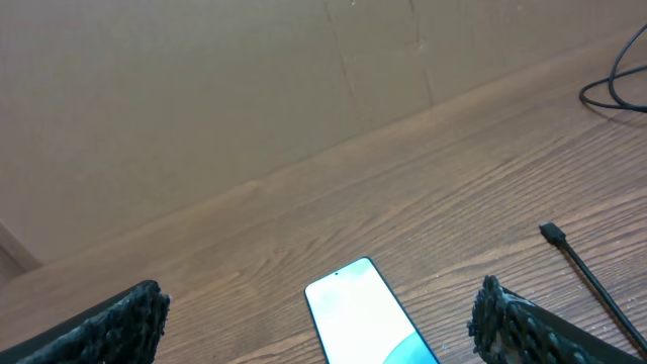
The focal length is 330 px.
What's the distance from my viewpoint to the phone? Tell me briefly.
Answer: About 26.1 cm from the camera.
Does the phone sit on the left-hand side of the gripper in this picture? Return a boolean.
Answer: False
